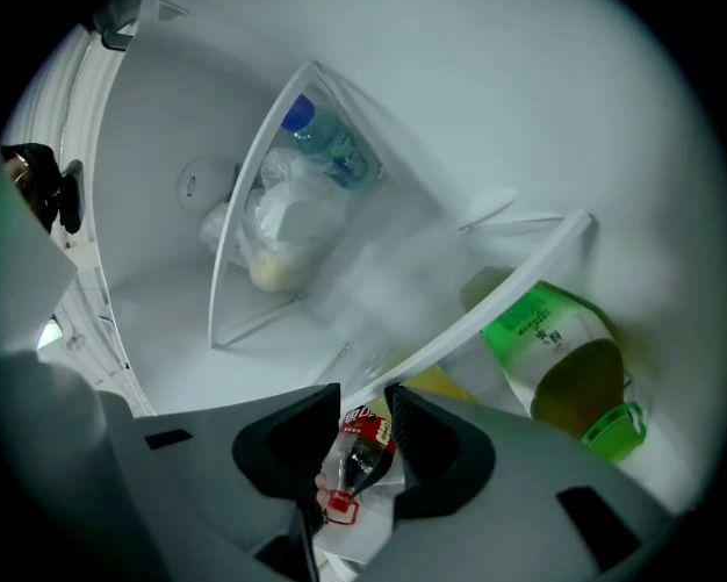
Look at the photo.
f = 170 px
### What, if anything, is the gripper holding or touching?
Unclear; a red-labelled bottle is between its jaws

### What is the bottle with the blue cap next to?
A clear plastic bag

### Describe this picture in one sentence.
A wide-angle wrist camera view shows a dark-jawed gripper in front of a white interior with shelf-like compartments holding bottles and a plastic bag.

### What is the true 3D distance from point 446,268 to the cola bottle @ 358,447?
~0.363m

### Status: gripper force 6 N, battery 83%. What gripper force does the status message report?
The reported gripper force is 6 N.

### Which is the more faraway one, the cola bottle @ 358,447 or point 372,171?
point 372,171

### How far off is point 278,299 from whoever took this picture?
~0.433m

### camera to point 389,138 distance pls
~0.168m

